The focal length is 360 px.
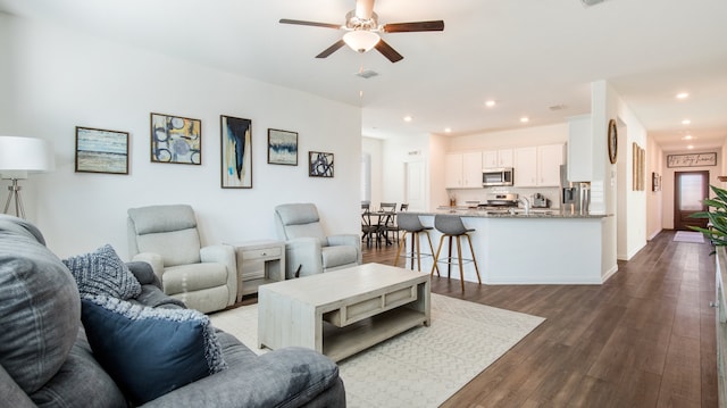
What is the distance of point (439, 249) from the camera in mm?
4523

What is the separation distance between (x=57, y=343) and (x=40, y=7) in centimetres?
343

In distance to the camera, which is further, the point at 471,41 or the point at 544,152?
the point at 544,152

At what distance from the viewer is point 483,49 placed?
3619 mm

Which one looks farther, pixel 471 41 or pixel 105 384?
pixel 471 41

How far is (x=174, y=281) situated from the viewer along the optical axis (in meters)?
3.03

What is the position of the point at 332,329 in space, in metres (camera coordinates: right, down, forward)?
(-0.24, 0.94, 2.73)

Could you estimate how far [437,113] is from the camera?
6.41 metres

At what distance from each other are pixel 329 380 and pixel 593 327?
2.82 m

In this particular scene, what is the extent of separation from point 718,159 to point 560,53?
10751 mm

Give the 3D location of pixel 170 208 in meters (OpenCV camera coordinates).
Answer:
(-1.96, 0.05, 3.68)

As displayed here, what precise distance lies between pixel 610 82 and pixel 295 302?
4773mm

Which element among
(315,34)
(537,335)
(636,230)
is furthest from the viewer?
(636,230)

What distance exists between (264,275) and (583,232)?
3.97 metres

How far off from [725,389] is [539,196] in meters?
6.58

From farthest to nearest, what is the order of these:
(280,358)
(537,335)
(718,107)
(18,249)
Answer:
(718,107) > (537,335) > (280,358) > (18,249)

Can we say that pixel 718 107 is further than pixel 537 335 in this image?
Yes

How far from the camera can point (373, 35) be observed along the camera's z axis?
2.72m

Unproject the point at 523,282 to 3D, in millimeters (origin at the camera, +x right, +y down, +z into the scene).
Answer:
(1980, 972, 4492)

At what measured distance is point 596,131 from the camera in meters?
4.58

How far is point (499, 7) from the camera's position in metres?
2.82

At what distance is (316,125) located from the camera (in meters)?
5.33

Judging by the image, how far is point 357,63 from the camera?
13.2 ft
